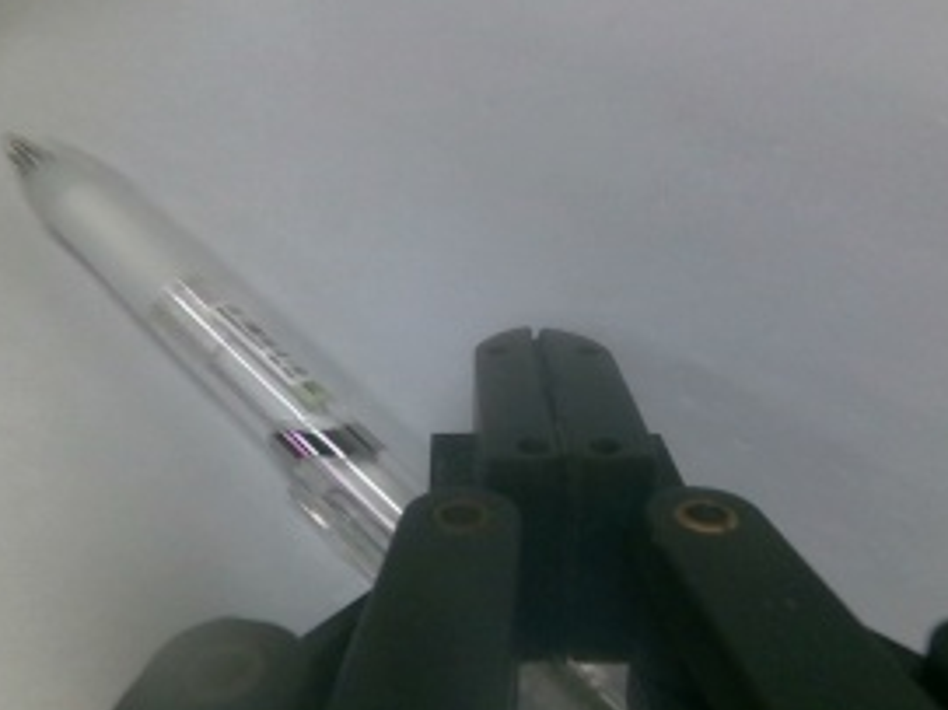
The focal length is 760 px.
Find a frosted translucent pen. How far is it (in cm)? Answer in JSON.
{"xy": [166, 278], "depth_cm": 13.1}
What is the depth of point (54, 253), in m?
0.136
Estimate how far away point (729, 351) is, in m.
0.119
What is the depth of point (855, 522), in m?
0.107
